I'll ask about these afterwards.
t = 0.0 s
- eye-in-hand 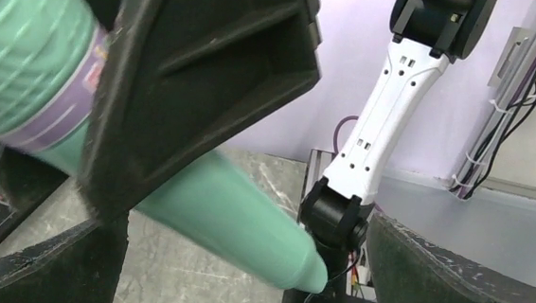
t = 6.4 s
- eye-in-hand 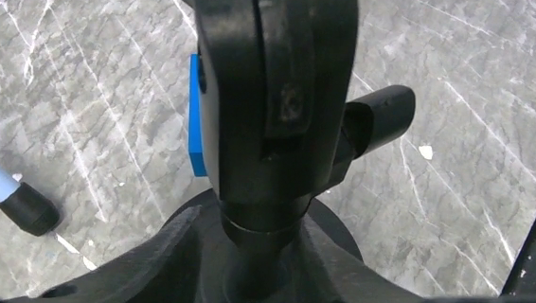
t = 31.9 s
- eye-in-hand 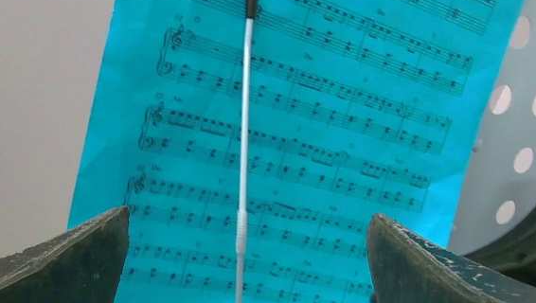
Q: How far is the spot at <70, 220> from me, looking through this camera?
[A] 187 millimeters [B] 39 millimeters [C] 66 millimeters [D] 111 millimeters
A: A
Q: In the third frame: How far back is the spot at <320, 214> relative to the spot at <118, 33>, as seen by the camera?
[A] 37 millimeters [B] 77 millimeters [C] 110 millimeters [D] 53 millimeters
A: D
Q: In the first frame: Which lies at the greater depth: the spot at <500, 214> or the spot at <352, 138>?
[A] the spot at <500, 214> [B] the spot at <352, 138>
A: A
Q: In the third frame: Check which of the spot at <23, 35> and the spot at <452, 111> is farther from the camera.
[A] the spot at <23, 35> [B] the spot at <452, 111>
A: A
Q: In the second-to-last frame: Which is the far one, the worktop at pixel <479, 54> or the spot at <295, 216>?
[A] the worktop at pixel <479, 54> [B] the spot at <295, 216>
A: A
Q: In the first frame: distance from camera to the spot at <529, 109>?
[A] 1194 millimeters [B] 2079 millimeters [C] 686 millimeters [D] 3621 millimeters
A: C
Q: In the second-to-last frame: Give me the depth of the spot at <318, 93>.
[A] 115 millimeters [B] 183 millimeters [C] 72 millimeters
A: C
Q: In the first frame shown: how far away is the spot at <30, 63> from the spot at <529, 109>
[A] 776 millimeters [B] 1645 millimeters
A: A
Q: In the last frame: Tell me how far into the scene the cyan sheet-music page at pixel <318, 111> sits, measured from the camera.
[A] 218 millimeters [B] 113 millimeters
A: A
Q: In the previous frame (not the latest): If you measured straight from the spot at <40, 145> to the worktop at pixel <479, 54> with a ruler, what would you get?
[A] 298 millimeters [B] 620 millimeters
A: A
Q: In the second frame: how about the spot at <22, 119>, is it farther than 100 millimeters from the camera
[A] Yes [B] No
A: A
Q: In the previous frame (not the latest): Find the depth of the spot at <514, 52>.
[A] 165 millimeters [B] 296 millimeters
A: B
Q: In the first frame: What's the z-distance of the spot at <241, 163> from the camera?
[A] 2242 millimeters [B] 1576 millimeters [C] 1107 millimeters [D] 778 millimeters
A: D
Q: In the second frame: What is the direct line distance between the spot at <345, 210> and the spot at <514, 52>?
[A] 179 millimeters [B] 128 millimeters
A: A
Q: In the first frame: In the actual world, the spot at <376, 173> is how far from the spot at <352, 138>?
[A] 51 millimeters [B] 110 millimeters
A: A
